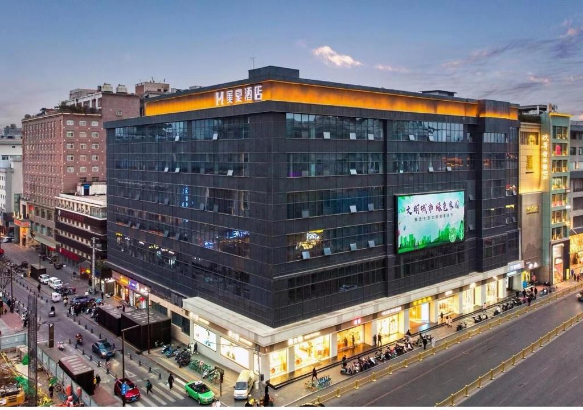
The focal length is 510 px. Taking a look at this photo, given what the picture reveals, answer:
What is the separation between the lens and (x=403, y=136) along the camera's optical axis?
59.9 m

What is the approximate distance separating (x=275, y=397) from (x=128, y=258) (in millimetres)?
37708

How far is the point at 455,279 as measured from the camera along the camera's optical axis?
6719cm

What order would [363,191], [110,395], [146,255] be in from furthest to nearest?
[146,255]
[363,191]
[110,395]

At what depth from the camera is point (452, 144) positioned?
6638cm

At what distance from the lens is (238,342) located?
164 feet

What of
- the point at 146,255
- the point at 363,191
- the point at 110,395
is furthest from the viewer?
the point at 146,255

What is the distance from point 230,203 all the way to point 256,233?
5598mm

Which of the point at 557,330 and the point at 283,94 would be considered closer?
the point at 283,94

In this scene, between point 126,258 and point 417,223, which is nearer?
point 417,223

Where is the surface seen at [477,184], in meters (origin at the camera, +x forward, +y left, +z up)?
(70.25, -25.71, 2.87)

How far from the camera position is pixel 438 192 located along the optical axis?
64062 millimetres

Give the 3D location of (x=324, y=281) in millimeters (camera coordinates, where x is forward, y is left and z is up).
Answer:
(51938, -3347, -7771)

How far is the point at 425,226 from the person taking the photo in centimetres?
6181

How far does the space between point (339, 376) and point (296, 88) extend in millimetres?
28136

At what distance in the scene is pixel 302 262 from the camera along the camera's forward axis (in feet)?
164

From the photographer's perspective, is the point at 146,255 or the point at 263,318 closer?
the point at 263,318

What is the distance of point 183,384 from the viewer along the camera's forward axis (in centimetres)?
4834

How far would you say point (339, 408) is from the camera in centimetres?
4144

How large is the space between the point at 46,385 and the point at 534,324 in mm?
55457

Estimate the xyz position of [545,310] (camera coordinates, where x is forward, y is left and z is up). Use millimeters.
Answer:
(69062, -34560, -14358)

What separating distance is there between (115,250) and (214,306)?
2952cm

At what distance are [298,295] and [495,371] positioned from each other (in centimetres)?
2029
